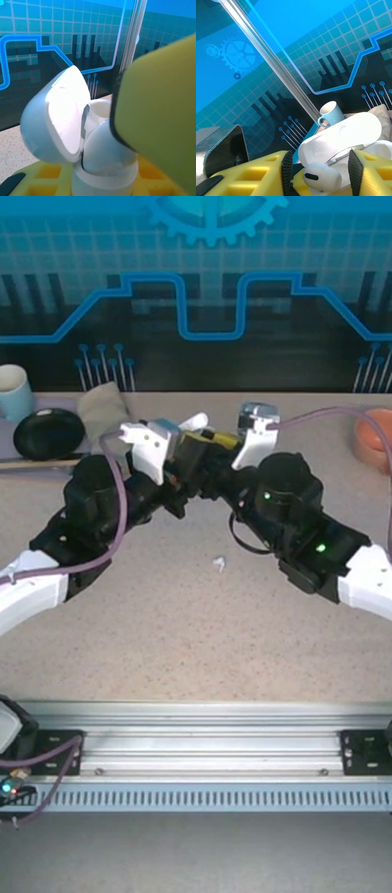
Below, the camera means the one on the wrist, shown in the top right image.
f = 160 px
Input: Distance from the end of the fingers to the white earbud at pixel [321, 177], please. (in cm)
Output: about 1.0 cm
